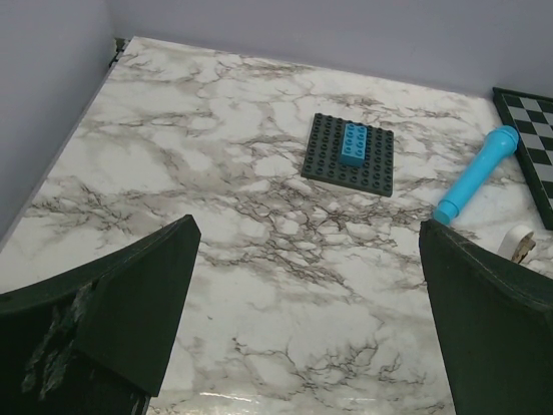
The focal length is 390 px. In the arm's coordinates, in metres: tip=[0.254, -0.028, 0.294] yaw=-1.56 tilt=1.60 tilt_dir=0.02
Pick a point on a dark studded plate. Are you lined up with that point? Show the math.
Dark studded plate: pixel (322, 166)
Where the gripper would land if lowered vertically: (255, 402)
Gap right in the image ~ 0.058 m
Gap up in the image ~ 0.289 m
Image right, in the arm's axes = (cos(yaw), sin(yaw)) = (cos(-1.56), sin(-1.56)) = (0.011, -1.000)
Image up, in the arm's axes = (-sin(yaw), cos(yaw)) = (1.000, 0.011)
Move = gap right * image right + gap up * image up = 0.058 * (0.011, -1.000) + 0.289 * (1.000, 0.011) = (0.290, -0.055) m
New position = tip + move = (0.254, -0.028) + (0.290, -0.055) = (0.544, -0.083) m
Length of the move = sqrt(0.290**2 + (-0.055)**2) = 0.295 m
Lined up (within 0.02 m)? 0.295 >= 0.02, so no
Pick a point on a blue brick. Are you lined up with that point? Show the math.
Blue brick: pixel (355, 138)
Where the gripper would land if lowered vertically: (255, 402)
Gap right in the image ~ 0.102 m
Gap up in the image ~ 0.332 m
Image right, in the arm's axes = (cos(yaw), sin(yaw)) = (cos(-1.56), sin(-1.56)) = (0.011, -1.000)
Image up, in the arm's axes = (-sin(yaw), cos(yaw)) = (1.000, 0.011)
Move = gap right * image right + gap up * image up = 0.102 * (0.011, -1.000) + 0.332 * (1.000, 0.011) = (0.333, -0.098) m
New position = tip + move = (0.254, -0.028) + (0.333, -0.098) = (0.587, -0.126) m
Length of the move = sqrt(0.333**2 + (-0.098)**2) = 0.347 m
Lined up (within 0.02 m)? 0.347 >= 0.02, so no
